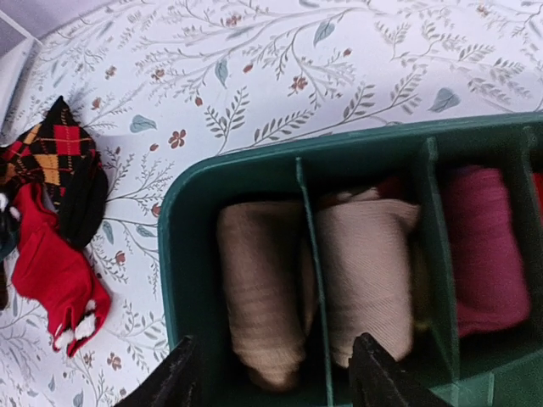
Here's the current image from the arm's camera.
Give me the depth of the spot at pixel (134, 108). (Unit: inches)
9.6 inches.
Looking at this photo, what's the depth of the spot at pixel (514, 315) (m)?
0.101 metres.
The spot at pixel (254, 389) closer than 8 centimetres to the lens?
No.
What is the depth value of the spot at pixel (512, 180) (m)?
0.118 metres.
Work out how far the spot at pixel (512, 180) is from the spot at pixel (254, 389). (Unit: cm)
17.8 centimetres.
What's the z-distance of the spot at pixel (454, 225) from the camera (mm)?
125 millimetres.
